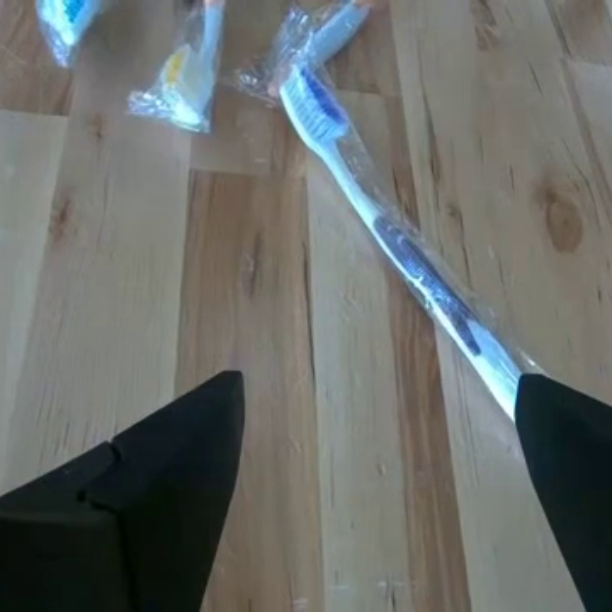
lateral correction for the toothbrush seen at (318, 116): left
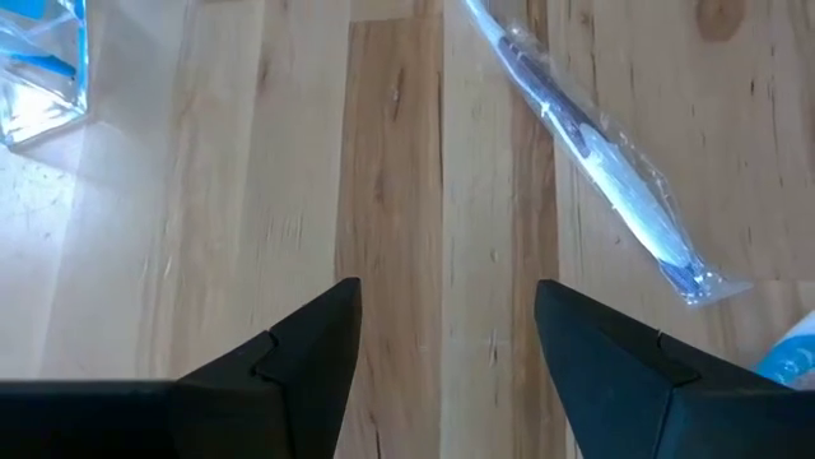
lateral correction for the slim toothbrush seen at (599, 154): right
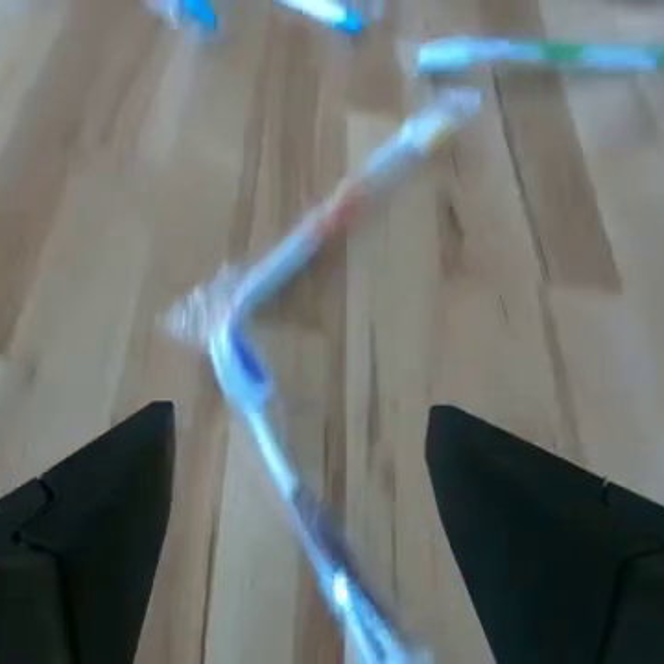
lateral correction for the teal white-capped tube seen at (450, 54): right
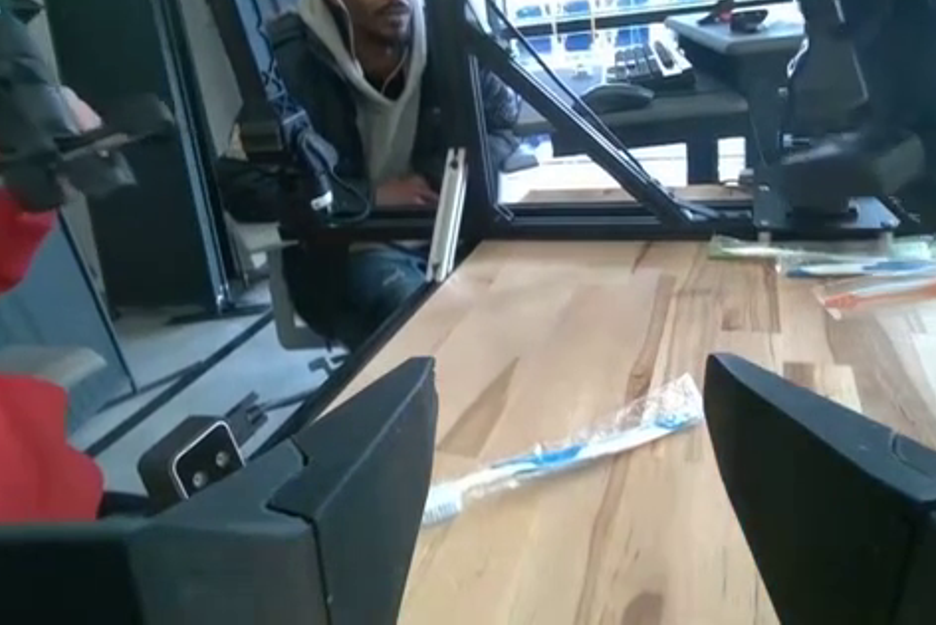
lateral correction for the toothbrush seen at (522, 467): left
